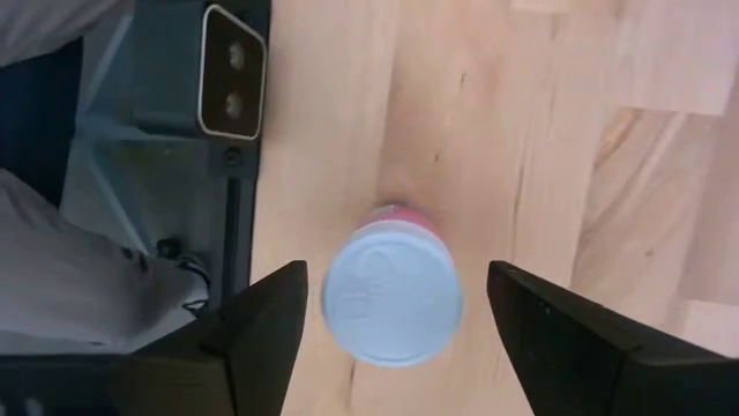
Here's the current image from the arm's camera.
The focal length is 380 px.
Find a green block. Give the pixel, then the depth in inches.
This photo doesn't show any green block.

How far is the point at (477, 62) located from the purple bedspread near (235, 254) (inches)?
I don't see a purple bedspread.

How much distance separates the camera from the point at (626, 62) (inches)?
5.9 inches.

What's the distance from my viewpoint to the pink bottle (inches)?
The depth is 3.6 inches.

Find the real distance, not the image one, between the point at (390, 255) and the point at (677, 89). (in inches)
It's about 5.7 inches.

